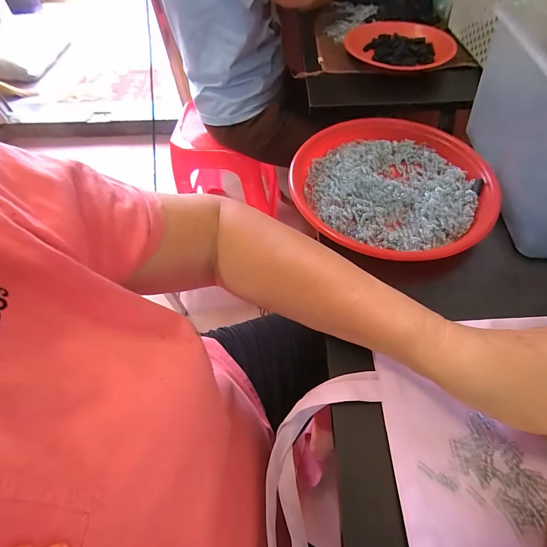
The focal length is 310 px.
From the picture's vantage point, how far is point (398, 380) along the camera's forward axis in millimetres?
261

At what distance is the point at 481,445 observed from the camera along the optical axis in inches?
9.07

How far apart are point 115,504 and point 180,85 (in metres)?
1.88

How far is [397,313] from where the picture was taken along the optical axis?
0.21 metres

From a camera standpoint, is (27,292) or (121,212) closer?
(27,292)

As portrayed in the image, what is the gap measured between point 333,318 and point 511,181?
29.1 cm

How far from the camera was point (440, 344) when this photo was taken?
0.20 m

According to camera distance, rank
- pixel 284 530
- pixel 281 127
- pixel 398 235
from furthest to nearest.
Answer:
1. pixel 281 127
2. pixel 398 235
3. pixel 284 530

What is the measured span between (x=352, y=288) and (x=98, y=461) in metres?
0.18

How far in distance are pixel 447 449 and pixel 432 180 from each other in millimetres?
305

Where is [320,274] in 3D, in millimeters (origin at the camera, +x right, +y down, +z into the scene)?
(38, 1, 247)

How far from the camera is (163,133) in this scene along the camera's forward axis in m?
1.79

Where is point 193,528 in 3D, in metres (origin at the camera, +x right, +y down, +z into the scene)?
(-0.045, 0.144, 0.176)

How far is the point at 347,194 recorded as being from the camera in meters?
0.38

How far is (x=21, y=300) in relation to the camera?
0.16 m

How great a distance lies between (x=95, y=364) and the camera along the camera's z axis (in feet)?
0.58

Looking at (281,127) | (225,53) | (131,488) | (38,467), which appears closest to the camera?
(38,467)

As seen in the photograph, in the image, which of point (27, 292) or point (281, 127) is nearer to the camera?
point (27, 292)

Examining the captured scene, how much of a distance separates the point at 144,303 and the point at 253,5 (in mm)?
733

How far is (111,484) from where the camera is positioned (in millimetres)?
156

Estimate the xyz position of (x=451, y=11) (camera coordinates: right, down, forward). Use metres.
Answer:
(0.389, -0.572, 0.667)

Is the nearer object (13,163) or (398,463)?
(13,163)

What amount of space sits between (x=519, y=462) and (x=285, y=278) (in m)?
0.22
